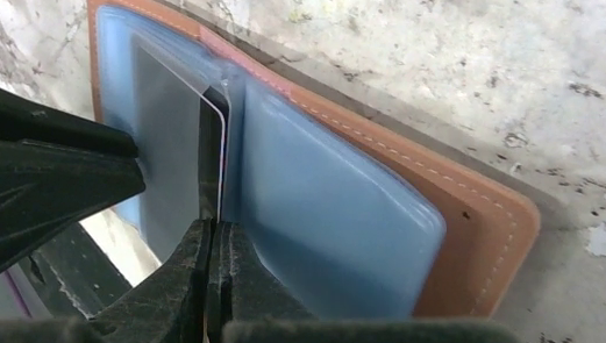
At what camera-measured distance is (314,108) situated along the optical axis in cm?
11.9

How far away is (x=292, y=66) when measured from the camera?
0.432ft

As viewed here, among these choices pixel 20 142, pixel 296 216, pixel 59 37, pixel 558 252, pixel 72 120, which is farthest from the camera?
pixel 59 37

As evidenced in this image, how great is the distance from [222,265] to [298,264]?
3.2 cm

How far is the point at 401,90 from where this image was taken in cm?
11.3

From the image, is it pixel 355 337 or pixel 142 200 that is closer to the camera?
pixel 355 337

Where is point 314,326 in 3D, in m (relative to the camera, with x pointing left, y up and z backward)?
(-0.001, -0.010, -0.034)

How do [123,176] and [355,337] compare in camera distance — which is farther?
[123,176]

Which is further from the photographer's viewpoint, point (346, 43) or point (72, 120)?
point (72, 120)

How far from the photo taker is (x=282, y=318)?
79 mm

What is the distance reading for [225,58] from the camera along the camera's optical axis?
138 mm

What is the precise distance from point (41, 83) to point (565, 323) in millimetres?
255

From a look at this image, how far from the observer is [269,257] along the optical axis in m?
0.140

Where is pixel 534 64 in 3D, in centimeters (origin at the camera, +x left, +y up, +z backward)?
(-4.0, 1.9, -9.4)

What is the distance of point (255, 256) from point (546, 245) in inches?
2.29

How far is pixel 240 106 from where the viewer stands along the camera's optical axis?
131 millimetres

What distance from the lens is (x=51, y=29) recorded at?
22.8cm

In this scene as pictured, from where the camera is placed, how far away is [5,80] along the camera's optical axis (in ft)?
0.974

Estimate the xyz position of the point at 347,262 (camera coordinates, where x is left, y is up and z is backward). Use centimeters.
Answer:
(-1.0, -2.1, -12.0)

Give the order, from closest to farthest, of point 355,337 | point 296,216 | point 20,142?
point 355,337, point 296,216, point 20,142

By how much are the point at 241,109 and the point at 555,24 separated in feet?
0.236

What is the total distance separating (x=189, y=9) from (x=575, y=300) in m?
0.126

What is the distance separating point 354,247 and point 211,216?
51mm
